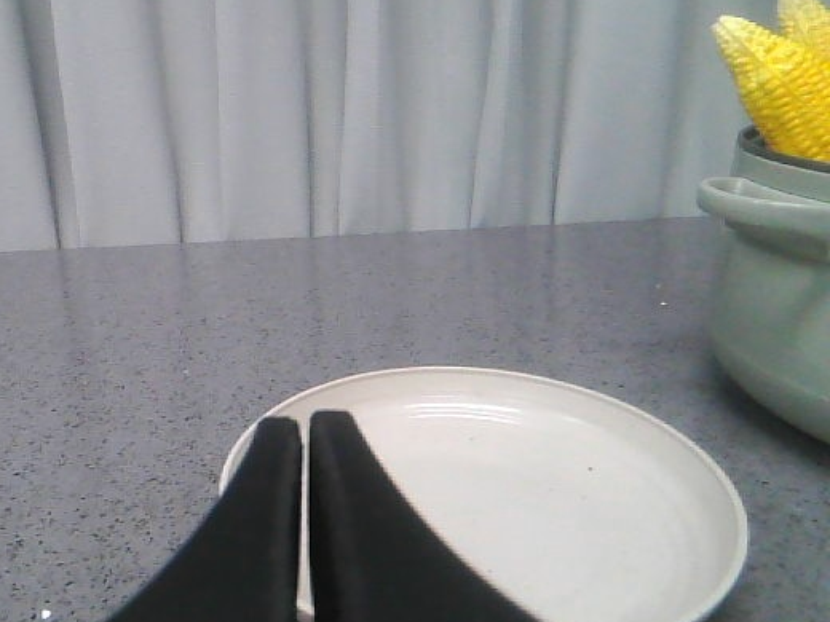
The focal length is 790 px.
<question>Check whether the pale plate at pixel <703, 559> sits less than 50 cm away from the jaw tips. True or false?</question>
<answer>True.</answer>
